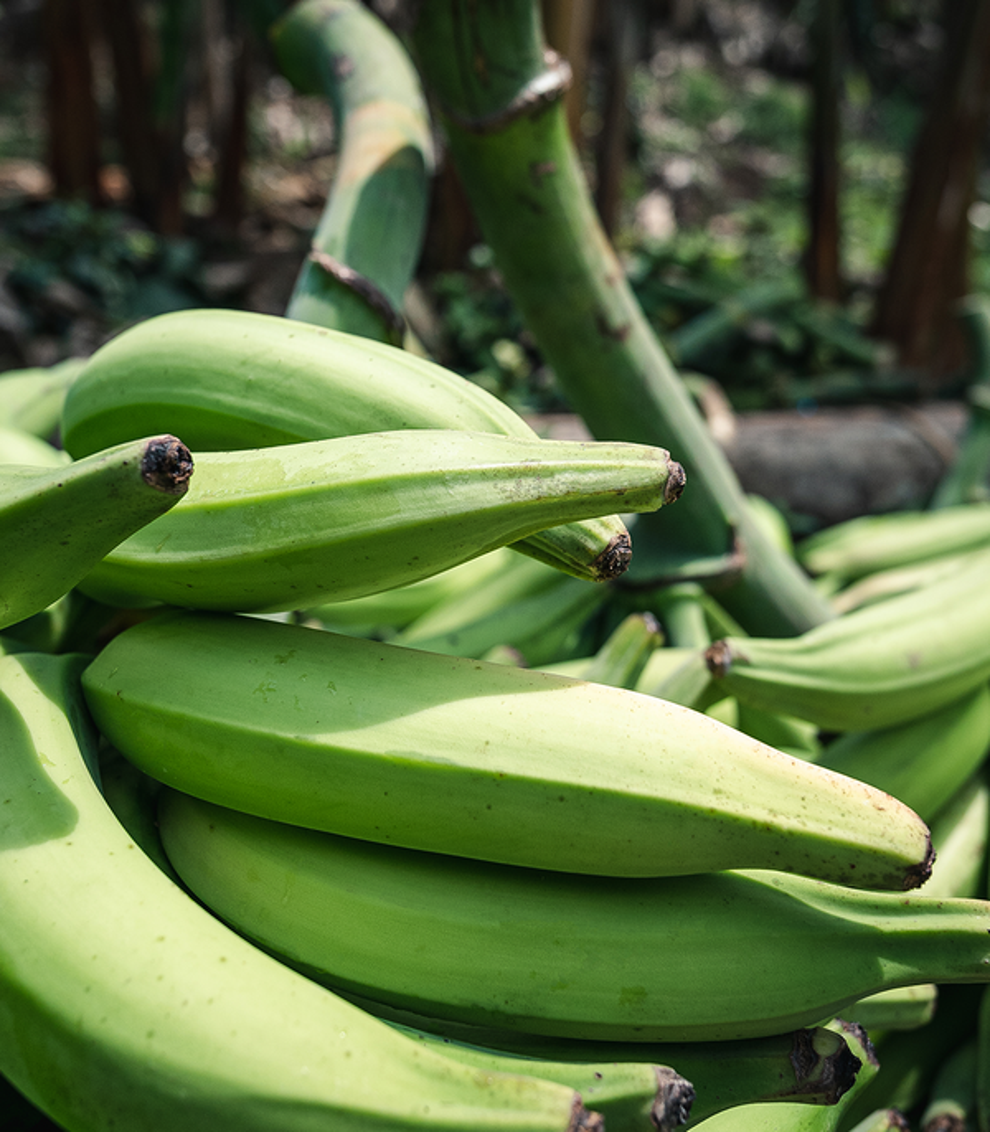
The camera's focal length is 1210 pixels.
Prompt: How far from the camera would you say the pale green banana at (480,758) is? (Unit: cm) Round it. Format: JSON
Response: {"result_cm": 30}

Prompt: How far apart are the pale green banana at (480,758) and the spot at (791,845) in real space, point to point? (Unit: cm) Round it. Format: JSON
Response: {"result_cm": 8}

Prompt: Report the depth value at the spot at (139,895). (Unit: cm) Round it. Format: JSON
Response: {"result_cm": 29}

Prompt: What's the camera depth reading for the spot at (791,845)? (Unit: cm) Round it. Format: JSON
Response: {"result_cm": 31}

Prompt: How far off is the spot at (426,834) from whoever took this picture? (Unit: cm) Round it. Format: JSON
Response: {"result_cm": 31}

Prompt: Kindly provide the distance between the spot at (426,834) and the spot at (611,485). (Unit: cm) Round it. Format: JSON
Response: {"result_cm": 10}

